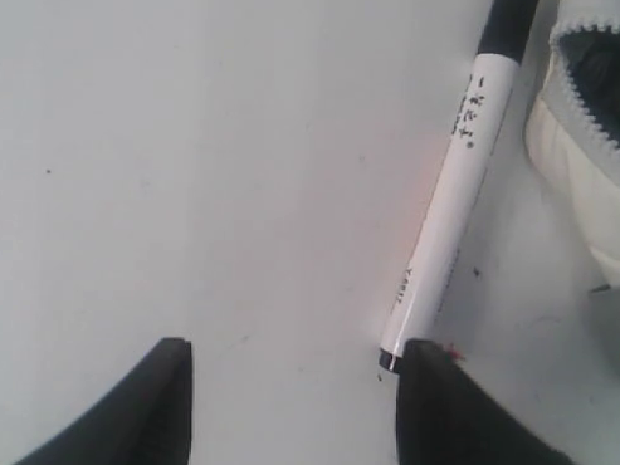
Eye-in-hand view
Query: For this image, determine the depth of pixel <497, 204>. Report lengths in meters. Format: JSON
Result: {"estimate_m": 0.203}
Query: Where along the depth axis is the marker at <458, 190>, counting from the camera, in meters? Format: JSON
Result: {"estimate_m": 0.187}
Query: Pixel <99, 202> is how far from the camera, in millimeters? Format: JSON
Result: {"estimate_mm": 167}
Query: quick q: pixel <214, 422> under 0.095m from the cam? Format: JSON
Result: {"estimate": false}
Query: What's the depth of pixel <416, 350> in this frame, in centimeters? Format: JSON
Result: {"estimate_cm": 11.2}
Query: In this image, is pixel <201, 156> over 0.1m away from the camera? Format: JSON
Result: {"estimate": true}
